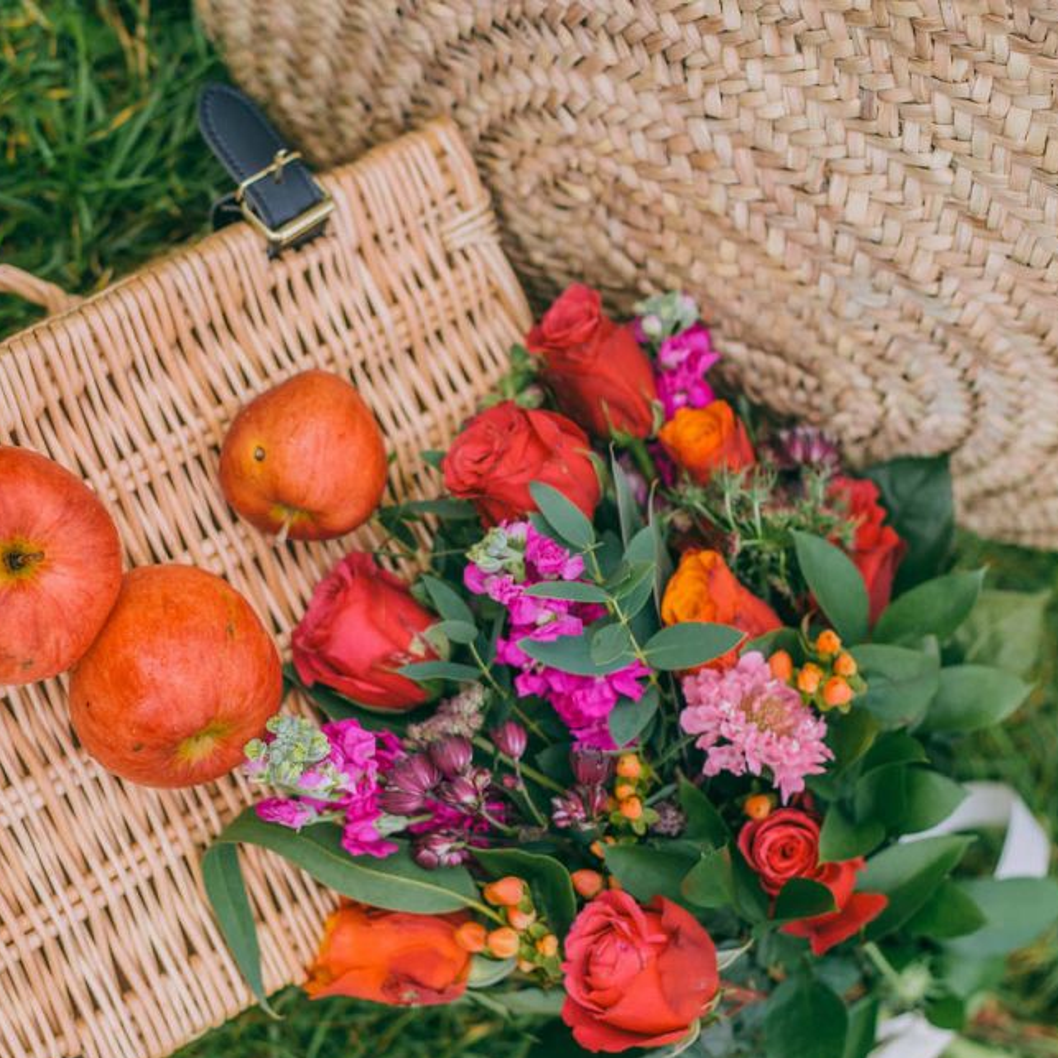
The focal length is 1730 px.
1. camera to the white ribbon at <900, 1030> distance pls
approximately 670 mm
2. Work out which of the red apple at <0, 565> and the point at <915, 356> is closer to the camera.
the red apple at <0, 565>
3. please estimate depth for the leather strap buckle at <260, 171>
approximately 612 mm
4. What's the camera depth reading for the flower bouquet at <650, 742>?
approximately 587 mm
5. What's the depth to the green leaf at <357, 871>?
approximately 558 mm
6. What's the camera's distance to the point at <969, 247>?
approximately 576 mm
